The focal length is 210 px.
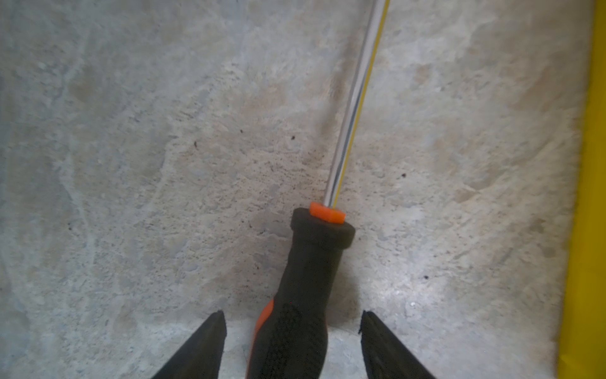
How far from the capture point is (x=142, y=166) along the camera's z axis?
0.309 feet

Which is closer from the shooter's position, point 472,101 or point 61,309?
point 472,101

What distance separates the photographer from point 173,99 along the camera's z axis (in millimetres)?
89

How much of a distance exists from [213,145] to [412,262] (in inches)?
3.96

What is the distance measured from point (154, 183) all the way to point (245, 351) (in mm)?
90

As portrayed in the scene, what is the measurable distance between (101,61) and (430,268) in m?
0.164

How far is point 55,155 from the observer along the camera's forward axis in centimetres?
9.5

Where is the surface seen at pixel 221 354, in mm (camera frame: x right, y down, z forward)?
(-31, 60, 85)

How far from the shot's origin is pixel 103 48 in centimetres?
8.6

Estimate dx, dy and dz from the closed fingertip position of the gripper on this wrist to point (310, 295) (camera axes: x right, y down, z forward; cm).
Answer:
(0.5, -1.6, -1.6)

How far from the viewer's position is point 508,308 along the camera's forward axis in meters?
0.097

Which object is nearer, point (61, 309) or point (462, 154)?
point (462, 154)

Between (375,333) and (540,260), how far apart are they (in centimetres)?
8.1

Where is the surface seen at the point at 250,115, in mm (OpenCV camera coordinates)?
(-20, -30, 89)

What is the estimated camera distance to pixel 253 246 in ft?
0.323

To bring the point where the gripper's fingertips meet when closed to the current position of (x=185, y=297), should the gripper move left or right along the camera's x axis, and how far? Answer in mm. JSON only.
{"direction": "left", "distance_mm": 55}

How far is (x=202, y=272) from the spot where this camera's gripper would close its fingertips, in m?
0.049

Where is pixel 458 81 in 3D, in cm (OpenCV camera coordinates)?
(6.2, -4.1, 8.2)

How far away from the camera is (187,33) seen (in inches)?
3.32

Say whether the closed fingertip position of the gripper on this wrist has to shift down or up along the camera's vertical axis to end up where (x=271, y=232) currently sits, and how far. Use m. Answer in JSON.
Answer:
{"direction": "up", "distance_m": 0.034}

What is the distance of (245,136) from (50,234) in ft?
0.346

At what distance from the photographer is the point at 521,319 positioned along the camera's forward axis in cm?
9.8

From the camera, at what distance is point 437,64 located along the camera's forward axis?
8.2cm

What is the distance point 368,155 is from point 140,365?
0.505ft

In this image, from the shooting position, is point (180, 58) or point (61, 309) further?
point (61, 309)
